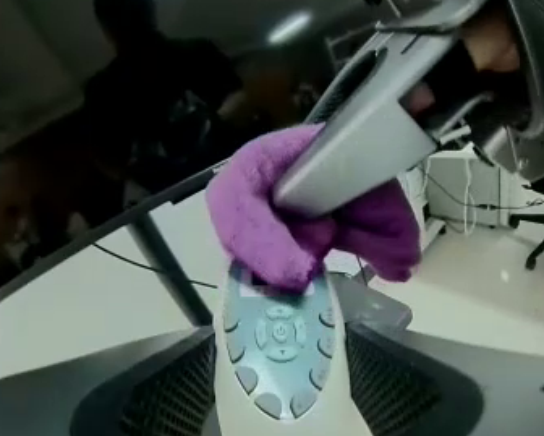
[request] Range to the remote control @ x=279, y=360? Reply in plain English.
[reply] Measured from the camera, the remote control @ x=279, y=360 is 81 millimetres away.
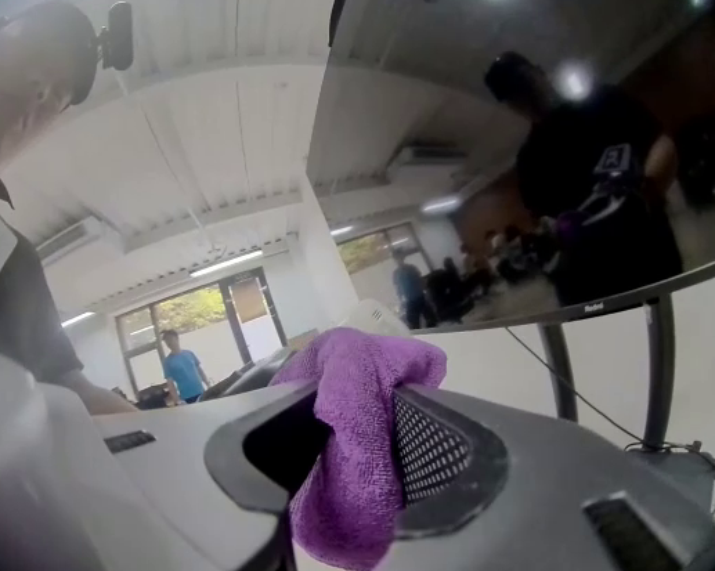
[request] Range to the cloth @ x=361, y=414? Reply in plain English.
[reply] Measured from the camera, the cloth @ x=361, y=414 is 85 millimetres away.
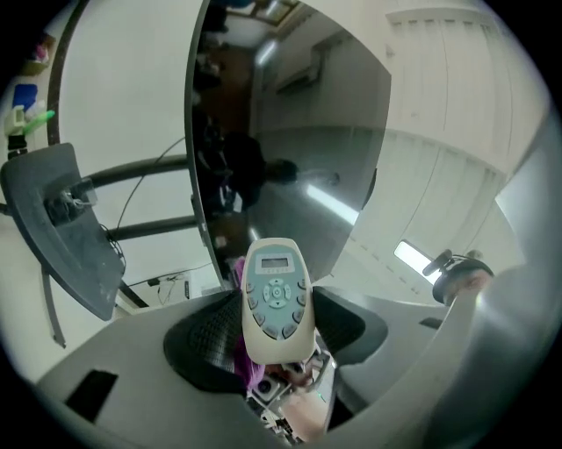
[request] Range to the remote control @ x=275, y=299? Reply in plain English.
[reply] Measured from the camera, the remote control @ x=275, y=299 is 96 millimetres away.
